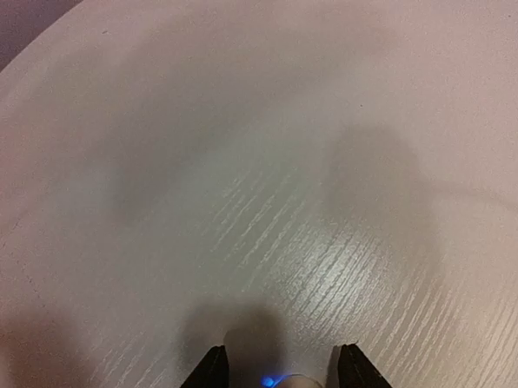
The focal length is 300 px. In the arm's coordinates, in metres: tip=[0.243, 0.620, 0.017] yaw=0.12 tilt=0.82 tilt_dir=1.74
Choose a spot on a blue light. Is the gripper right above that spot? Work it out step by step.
Blue light: at (268, 382)
Going straight down, the gripper lands at: (283, 358)
Offset right in the image ≈ -0.005 m
Offset up in the image ≈ -0.009 m
Image right, in the arm's axes = (cos(yaw), sin(yaw)) = (cos(0.12), sin(0.12)) = (0.993, 0.120)
Image up, in the arm's axes = (-sin(yaw), cos(yaw)) = (-0.120, 0.993)
Move = offset right × image right + offset up × image up = -0.005 × (0.993, 0.120) + (-0.009) × (-0.120, 0.993) = (-0.004, -0.010) m
New position = tip + move = (0.243, 0.620) + (-0.004, -0.010) = (0.239, 0.610) m
Distance to move = √((-0.004)² + (-0.010)²) = 0.011 m
Lined up (within 0.02 m)? 0.011 < 0.02, so yes
